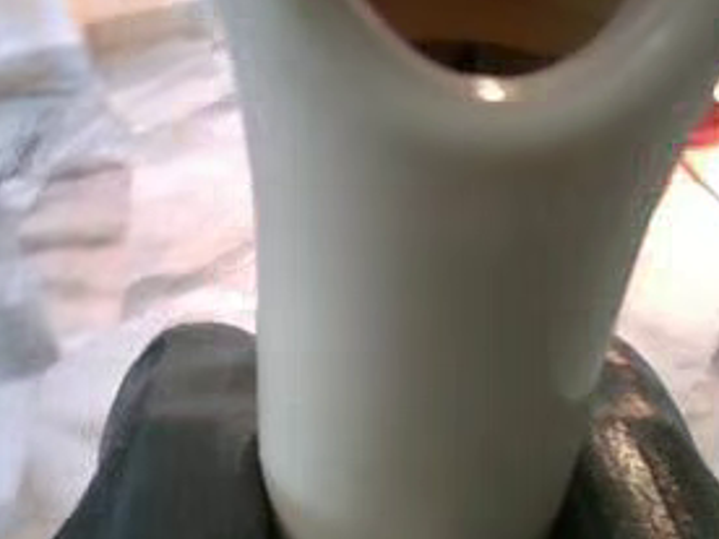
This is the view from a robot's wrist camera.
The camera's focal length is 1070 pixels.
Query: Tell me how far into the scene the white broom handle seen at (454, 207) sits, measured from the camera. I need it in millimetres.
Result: About 59mm.
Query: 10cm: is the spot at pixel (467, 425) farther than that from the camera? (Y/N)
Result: N.
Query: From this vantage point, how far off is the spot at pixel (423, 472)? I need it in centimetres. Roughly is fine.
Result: Estimated at 6cm.
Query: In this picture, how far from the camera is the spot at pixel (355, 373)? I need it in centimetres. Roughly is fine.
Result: Maybe 6cm.
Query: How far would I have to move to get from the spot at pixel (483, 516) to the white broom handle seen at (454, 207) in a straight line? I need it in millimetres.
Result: Around 20mm.
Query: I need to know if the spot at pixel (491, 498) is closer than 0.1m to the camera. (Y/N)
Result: Y.
